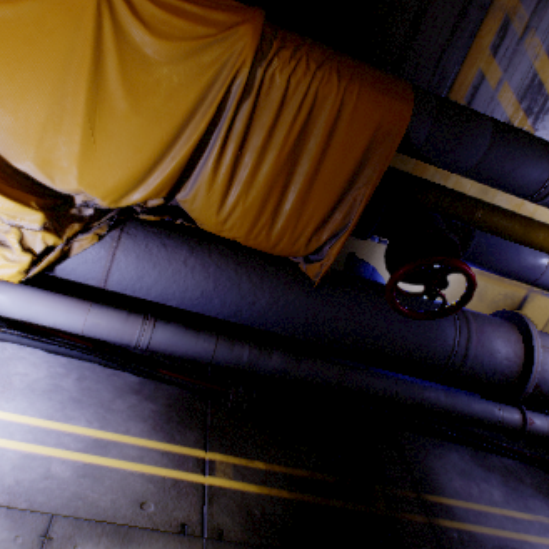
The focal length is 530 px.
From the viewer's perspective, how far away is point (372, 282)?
185 inches

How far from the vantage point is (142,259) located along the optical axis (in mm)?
4019

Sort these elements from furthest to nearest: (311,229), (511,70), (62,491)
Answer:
(511,70) > (311,229) > (62,491)

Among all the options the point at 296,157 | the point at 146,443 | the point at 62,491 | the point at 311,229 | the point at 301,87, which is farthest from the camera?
the point at 311,229

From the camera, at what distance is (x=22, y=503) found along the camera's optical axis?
2691 mm

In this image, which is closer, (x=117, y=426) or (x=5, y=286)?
(x=117, y=426)

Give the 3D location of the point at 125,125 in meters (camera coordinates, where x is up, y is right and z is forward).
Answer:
(1.00, -0.98, 3.52)

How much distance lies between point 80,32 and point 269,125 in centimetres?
130

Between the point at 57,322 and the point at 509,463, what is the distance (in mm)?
3707

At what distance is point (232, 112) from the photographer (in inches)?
139

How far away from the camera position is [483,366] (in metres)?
4.75

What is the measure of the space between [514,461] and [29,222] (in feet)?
13.7

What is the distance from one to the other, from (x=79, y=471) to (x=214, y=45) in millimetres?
2638

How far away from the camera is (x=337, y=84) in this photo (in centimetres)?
355

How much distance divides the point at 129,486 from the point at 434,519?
1.98m

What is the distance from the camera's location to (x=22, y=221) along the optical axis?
3.50 meters

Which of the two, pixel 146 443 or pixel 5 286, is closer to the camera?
pixel 146 443

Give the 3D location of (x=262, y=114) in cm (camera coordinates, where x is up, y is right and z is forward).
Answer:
(112, -8, 363)

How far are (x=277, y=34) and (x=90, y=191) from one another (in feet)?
5.39

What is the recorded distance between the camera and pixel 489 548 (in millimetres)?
3520

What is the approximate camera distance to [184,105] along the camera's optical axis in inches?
138

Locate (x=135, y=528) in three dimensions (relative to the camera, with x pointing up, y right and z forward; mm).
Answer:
(-1256, -687, 2782)

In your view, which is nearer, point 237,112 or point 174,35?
point 174,35
